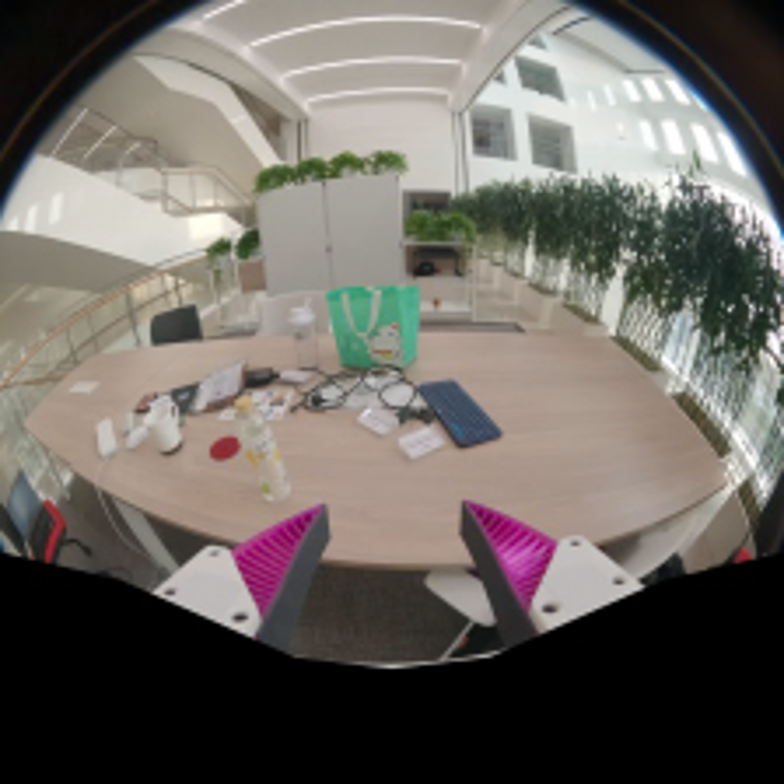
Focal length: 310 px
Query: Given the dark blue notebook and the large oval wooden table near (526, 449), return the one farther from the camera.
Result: dark blue notebook
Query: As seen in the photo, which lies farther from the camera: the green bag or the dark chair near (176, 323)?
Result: dark chair
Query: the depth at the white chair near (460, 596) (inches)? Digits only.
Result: 16.3
